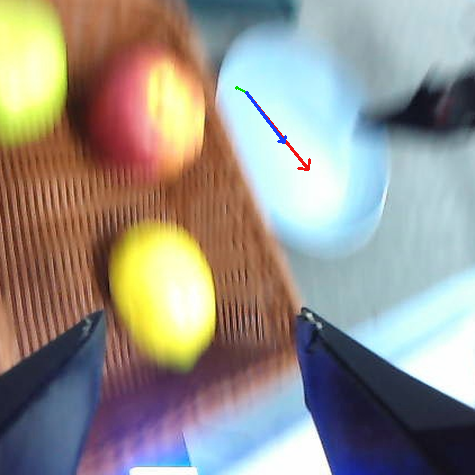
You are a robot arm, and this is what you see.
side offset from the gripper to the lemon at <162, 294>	left 2 centimeters
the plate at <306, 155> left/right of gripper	right
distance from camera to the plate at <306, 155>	48 centimeters
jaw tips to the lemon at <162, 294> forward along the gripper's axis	14 centimeters
